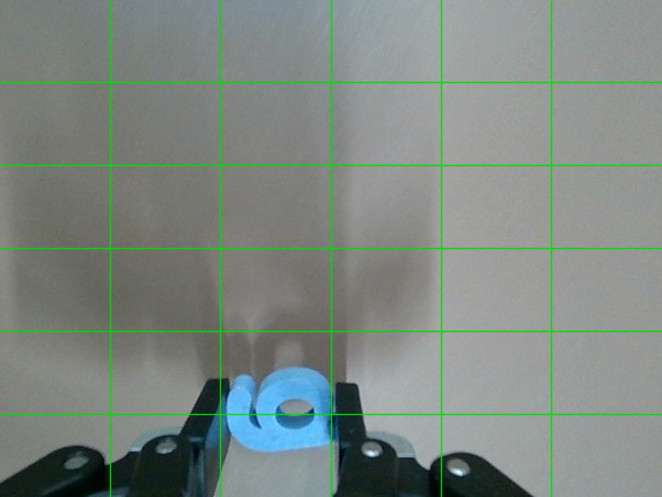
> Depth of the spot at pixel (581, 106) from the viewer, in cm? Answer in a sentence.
Relative to the camera, the spot at pixel (581, 106) sits at a depth of 16.9 cm.
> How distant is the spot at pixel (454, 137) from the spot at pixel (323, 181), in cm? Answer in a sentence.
In the real scene, the spot at pixel (323, 181) and the spot at pixel (454, 137) are separated by 4.6 cm, point to point.
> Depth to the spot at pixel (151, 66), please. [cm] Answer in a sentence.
The photo places the spot at pixel (151, 66) at a depth of 15.5 cm.
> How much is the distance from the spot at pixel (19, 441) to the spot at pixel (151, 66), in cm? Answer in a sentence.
In the real scene, the spot at pixel (19, 441) and the spot at pixel (151, 66) are separated by 13.6 cm, point to point.
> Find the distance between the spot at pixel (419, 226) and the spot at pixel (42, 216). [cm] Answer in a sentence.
The distance of the spot at pixel (419, 226) from the spot at pixel (42, 216) is about 12.6 cm.
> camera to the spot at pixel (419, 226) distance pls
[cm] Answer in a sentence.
The distance from the camera to the spot at pixel (419, 226) is 16.9 cm.
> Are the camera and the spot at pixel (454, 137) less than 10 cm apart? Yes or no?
no
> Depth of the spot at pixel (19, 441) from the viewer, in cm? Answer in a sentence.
The distance between the lens and the spot at pixel (19, 441) is 16.6 cm.
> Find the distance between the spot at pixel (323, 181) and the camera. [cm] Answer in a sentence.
The distance from the camera to the spot at pixel (323, 181) is 16.4 cm.
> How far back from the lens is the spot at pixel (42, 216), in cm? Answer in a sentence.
The depth at the spot at pixel (42, 216) is 15.8 cm.
